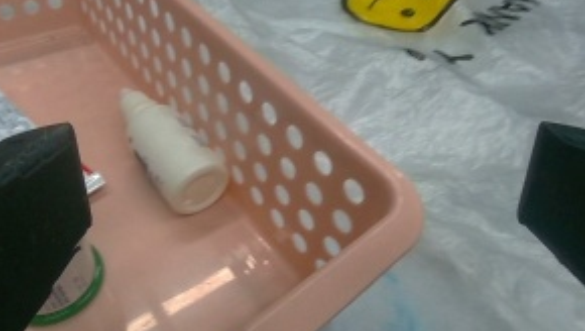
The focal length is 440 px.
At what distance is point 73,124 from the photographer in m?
0.240

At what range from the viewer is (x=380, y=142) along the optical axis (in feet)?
0.857

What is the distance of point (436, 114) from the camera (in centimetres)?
28.4

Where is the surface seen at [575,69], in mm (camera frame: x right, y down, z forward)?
(213, -72, 332)

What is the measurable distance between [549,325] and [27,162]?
8.36 inches

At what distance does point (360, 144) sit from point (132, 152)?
0.461 feet

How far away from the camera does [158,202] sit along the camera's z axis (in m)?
0.210

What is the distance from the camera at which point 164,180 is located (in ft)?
0.635

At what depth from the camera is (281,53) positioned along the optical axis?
31.1cm

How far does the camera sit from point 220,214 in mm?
209

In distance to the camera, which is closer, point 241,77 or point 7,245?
point 7,245

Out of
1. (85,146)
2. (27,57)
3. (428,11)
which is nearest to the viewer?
(85,146)

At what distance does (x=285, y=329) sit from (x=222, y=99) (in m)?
0.117

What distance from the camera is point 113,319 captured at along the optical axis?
17.1 centimetres

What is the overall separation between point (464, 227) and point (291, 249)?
3.80 inches

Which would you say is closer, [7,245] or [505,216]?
[7,245]

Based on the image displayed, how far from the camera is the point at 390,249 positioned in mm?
112

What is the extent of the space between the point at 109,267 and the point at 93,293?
0.53 inches

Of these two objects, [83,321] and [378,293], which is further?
[378,293]

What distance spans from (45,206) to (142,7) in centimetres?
17.1

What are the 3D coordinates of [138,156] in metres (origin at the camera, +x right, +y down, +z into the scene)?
(-0.074, -0.004, 0.208)

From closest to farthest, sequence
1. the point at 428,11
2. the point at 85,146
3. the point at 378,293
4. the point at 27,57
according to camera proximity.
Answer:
the point at 378,293 → the point at 85,146 → the point at 27,57 → the point at 428,11

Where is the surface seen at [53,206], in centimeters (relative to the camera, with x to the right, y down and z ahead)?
(-4.0, 0.7, 7.2)
